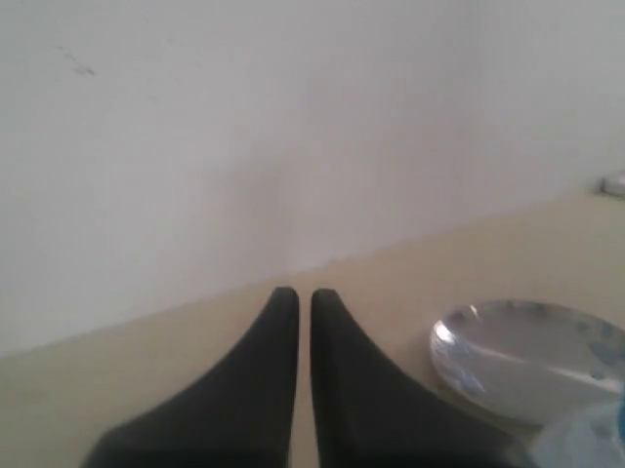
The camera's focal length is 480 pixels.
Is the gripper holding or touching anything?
It doesn't appear to be holding anything between its fingers.
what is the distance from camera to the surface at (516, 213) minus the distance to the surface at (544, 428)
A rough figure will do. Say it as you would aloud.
forty-seven centimetres
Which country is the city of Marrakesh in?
Morocco
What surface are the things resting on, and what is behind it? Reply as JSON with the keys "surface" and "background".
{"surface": "plain tan surface", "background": "plain pale wall"}
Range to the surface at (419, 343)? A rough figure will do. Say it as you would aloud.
fifty-one centimetres
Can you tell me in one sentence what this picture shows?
A blurry view past two dark gripper fingers shows a tan surface in front of a plain pale wall, with a shiny silver dish on the right and a whitish object with a bit of blue in the lower right corner.
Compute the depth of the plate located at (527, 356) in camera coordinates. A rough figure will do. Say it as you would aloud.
forty-eight centimetres
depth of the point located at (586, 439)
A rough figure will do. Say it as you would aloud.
thirty-six centimetres
